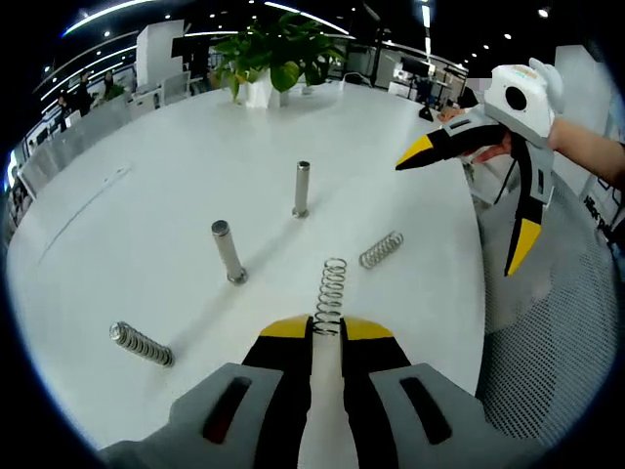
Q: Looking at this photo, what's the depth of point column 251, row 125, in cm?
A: About 40.2 cm.
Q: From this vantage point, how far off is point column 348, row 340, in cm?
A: About 8.6 cm.
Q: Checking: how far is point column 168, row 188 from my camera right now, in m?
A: About 0.227 m.
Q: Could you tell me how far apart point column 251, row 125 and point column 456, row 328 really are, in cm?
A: About 49.7 cm.
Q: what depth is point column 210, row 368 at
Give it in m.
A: About 0.102 m.
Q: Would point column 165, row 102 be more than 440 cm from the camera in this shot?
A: No.
